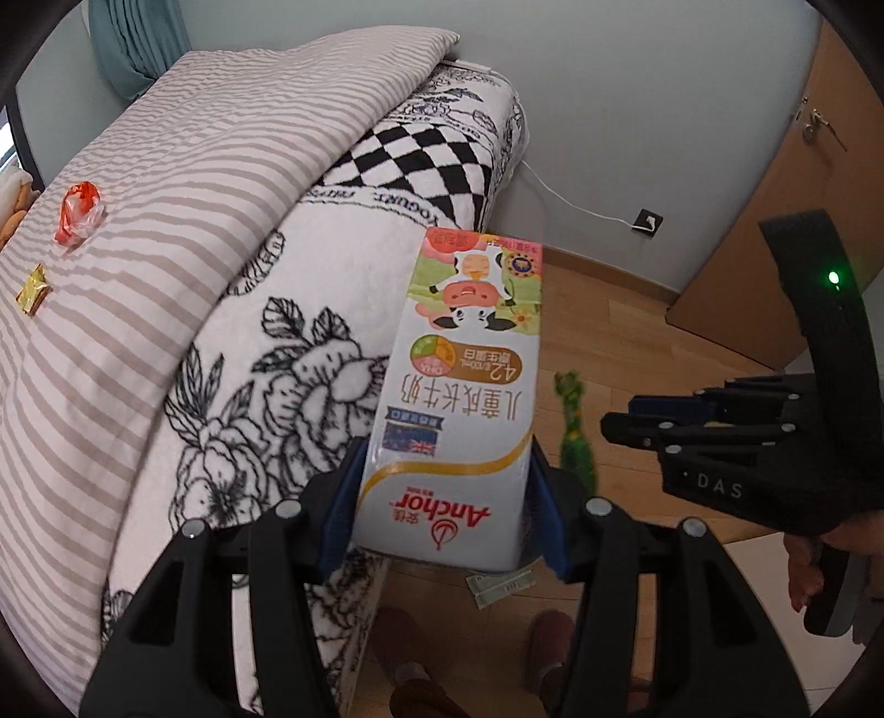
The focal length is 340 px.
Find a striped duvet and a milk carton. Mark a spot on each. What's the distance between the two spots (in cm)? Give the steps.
Striped duvet: pixel (204, 165), depth ≈ 22.9 cm
Milk carton: pixel (446, 464), depth ≈ 9.3 cm
Difference across the image ≈ 32.1 cm
Depth difference = 22.9 - 9.3 = 13.6 cm
Distance = √(difference across the image² + depth difference²) = √(32.1² + 13.6²) = 34.9 cm
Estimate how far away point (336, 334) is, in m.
0.198
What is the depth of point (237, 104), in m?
0.412
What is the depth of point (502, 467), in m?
0.092
